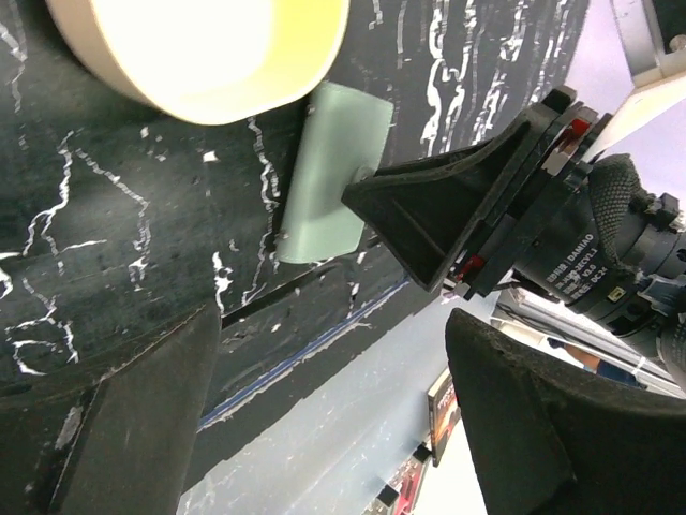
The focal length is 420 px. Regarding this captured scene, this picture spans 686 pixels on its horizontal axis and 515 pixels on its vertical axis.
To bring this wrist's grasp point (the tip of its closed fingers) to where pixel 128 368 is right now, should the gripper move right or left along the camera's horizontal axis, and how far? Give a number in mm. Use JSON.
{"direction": "left", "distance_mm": 42}

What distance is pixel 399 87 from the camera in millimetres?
297

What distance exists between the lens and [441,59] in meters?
0.324

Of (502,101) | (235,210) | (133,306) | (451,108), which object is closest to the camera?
(133,306)

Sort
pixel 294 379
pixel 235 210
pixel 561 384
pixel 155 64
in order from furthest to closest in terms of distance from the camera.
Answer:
pixel 294 379, pixel 235 210, pixel 155 64, pixel 561 384

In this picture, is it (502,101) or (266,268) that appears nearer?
(266,268)

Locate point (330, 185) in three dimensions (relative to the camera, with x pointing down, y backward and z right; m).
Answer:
(-0.045, -0.252, -0.003)

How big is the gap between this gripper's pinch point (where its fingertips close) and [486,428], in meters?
0.063

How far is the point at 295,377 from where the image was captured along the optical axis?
1.110 feet

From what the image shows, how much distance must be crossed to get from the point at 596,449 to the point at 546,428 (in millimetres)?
15

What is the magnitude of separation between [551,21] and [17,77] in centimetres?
52.6

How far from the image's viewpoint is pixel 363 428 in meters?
0.513

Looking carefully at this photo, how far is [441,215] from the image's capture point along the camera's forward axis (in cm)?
21.4

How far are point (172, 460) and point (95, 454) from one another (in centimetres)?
3.8

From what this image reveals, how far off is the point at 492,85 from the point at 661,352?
1.046 ft

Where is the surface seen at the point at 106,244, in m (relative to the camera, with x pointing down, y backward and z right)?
(-0.007, -0.179, -0.098)

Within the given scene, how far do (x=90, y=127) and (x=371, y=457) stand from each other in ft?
1.813

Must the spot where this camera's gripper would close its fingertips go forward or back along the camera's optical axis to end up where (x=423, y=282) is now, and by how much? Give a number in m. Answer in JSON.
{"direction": "forward", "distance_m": 0.075}

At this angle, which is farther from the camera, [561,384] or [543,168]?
[543,168]

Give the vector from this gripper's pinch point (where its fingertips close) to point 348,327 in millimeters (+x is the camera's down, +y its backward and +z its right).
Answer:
(40, -225, 14)

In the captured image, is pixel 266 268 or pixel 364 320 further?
pixel 364 320

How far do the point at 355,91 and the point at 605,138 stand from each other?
5.21 inches

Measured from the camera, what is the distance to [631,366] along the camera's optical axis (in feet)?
2.290

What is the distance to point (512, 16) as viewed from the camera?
391 mm

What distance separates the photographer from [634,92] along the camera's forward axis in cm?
15.6

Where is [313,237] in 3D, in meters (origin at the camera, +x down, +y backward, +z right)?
(-0.014, -0.258, -0.013)

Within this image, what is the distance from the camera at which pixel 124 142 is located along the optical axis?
169 millimetres
